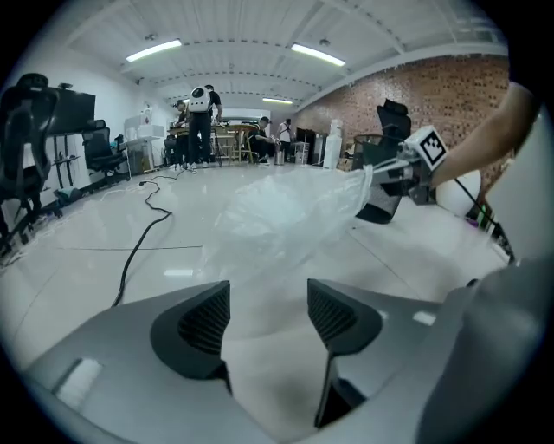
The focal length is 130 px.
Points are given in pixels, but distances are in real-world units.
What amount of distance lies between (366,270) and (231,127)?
2.542 meters

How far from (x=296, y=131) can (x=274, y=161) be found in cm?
215.6

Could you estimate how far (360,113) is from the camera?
85.79 inches

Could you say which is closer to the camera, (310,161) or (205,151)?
(205,151)

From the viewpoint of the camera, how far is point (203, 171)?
1602mm

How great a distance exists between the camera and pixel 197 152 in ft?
6.126

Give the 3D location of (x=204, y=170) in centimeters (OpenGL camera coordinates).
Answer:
(-96.1, 70.7, -166.3)

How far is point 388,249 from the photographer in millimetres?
254

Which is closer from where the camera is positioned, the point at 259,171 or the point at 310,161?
the point at 259,171

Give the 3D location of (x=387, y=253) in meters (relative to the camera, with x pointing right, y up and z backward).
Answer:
(0.264, -0.077, -0.241)

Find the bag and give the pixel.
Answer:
[286, 212]

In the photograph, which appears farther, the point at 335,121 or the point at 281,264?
the point at 335,121

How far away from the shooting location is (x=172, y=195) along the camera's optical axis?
0.583 metres

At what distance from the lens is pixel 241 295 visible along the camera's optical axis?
0.165 meters

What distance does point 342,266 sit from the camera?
21.8 cm

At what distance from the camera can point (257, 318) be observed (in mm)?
137

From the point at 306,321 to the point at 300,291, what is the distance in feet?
0.146

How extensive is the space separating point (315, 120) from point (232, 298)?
17.827ft
